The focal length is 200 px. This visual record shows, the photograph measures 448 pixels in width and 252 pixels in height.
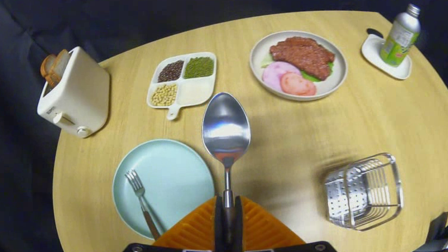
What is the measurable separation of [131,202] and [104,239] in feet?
0.52

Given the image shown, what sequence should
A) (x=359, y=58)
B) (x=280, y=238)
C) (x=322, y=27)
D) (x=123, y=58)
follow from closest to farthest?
(x=280, y=238) → (x=359, y=58) → (x=322, y=27) → (x=123, y=58)

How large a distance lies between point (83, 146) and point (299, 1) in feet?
2.68

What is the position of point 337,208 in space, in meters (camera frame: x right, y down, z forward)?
(0.175, 0.149, 0.242)

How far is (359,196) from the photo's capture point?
250 mm

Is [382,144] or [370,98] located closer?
[382,144]

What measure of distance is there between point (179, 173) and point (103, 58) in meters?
0.79

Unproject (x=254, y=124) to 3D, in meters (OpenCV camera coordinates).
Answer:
(0.057, -0.002, 0.365)

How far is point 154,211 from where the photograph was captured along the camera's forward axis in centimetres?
31.8

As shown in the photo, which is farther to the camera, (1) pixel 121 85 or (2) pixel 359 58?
(1) pixel 121 85

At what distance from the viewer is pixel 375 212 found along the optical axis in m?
0.21

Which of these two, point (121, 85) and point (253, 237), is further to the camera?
point (121, 85)

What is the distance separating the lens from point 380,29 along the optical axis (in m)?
0.39

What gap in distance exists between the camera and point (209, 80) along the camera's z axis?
426mm

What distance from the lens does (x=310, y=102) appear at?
35.2 centimetres

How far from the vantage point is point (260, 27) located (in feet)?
1.62

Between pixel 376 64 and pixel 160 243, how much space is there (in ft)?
1.71

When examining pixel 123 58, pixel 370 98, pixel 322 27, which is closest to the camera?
pixel 370 98

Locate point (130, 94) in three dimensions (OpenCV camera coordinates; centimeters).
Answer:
(-25.6, -9.8, 48.7)

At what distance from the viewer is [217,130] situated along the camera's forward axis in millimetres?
162

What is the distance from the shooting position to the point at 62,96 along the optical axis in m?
0.29

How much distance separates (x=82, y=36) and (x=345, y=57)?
96.1cm

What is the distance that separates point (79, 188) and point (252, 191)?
1.435 ft
